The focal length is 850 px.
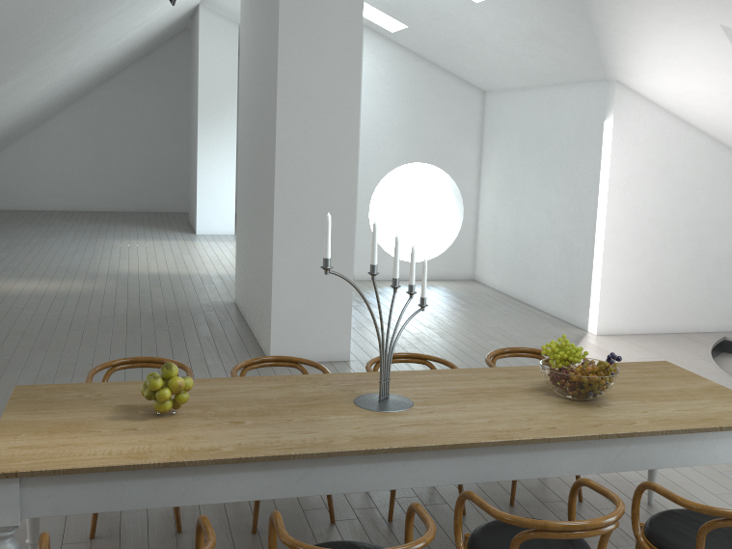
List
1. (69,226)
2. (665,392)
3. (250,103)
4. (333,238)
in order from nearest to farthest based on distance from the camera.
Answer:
1. (665,392)
2. (333,238)
3. (250,103)
4. (69,226)

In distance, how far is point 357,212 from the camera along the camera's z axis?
451 inches

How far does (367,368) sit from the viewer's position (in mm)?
4679

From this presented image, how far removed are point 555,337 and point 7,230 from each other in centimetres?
1077

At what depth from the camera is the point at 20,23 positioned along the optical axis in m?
6.58

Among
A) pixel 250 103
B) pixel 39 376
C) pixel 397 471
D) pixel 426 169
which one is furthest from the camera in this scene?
pixel 426 169

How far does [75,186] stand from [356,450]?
56.6 ft

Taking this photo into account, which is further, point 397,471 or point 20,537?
point 20,537

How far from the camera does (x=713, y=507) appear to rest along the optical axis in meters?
3.01

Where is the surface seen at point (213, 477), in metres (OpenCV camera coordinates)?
(-0.55, 0.74, 3.14)

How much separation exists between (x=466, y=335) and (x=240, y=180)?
297 cm

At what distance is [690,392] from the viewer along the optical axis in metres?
4.14

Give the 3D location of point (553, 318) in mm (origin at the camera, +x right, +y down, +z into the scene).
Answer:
(2106, 498, 9603)

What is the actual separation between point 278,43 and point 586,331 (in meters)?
4.47

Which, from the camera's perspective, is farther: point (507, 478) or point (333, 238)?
point (333, 238)

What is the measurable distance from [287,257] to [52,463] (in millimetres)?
4323

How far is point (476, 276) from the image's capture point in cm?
1198

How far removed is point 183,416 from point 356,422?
0.71m

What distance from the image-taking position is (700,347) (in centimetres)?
850

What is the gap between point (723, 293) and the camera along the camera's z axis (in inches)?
363

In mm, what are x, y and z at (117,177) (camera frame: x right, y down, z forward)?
(-5577, -2187, 19213)

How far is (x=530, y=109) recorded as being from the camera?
1030cm

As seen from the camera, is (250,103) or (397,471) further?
(250,103)
